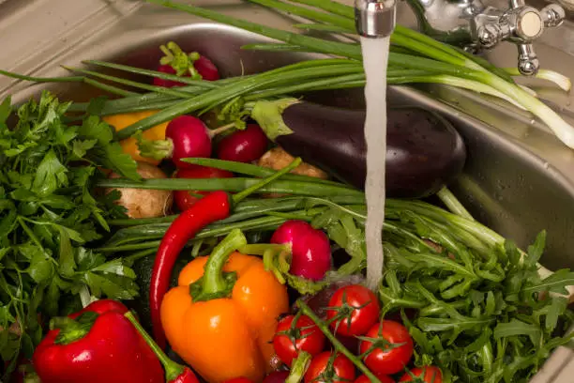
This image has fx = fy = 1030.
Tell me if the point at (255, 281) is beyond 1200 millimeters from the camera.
no
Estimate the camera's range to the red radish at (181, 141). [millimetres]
I'd say 813 millimeters.
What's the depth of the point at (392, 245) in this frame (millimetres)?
About 757 millimeters from the camera.
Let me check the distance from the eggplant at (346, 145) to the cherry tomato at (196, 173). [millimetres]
Straight line: 127 millimeters.
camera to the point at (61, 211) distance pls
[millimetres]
Estimated at 742 millimeters.
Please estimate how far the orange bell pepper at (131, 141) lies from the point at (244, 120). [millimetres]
approx 94 millimeters
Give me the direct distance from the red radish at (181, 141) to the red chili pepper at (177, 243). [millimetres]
approx 90 millimeters
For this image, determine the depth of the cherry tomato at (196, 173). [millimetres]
Close to 822 millimeters.
